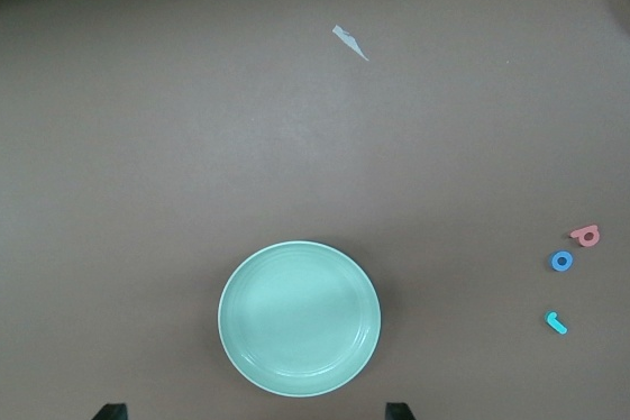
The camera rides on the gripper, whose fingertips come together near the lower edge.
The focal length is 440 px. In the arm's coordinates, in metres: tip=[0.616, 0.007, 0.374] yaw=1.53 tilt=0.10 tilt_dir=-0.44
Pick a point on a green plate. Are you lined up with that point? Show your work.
Green plate: pixel (300, 316)
Going straight down, the gripper lands at: (288, 246)
Offset right in the image: about 0.013 m
Offset up in the image: about -0.094 m
Image right, in the arm's axes = (cos(yaw), sin(yaw)) = (cos(1.53), sin(1.53)) = (0.041, 0.999)
Image up, in the arm's axes = (-sin(yaw), cos(yaw)) = (-0.999, 0.041)
Move = offset right * image right + offset up * image up = 0.013 * (0.041, 0.999) + (-0.094) * (-0.999, 0.041) = (0.094, 0.009) m
Target = tip + move = (0.616, 0.007) + (0.094, 0.009) = (0.710, 0.016) m
Length of the move = sqrt(0.094^2 + 0.009^2) = 0.094 m
Lined up (within 0.02 m)? 0.094 >= 0.02, so no
